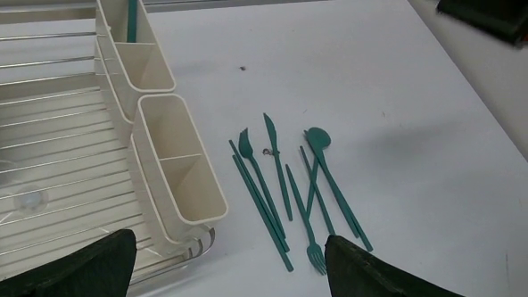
Operator: If I tell the robot to shift its gripper leftward in the camera frame, will that help it reach the fork @ (x=315, y=253)?
[a] no
[b] yes
Robot: [a] no
Operator: In a sideways sweep starting at the far right edge of the camera view, does the gripper line up with the teal utensil handle @ (x=310, y=170) after or before its current spot?
[a] before
[b] after
Robot: [a] before
